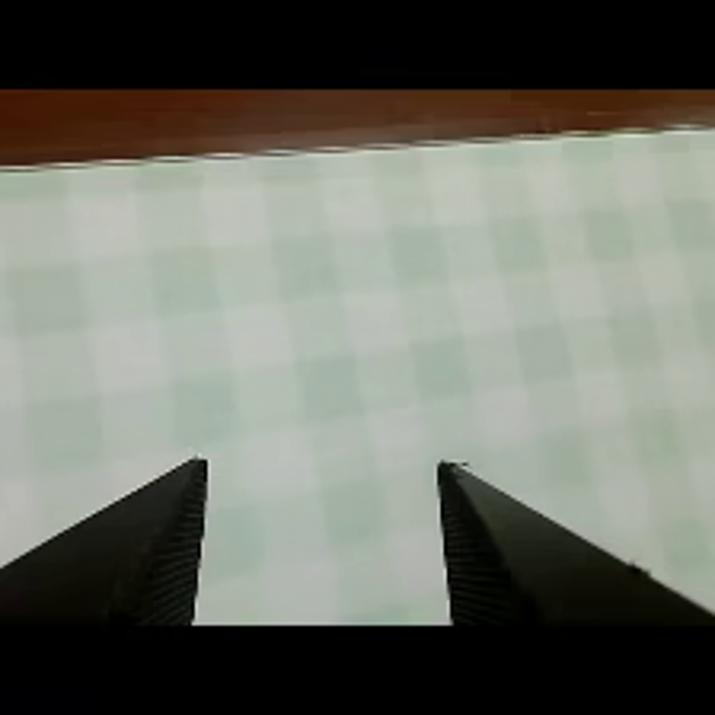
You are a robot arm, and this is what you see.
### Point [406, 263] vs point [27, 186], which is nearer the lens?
Point [27, 186]

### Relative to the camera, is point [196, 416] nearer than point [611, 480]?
Yes

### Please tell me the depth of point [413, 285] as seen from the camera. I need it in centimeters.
~49.6 cm

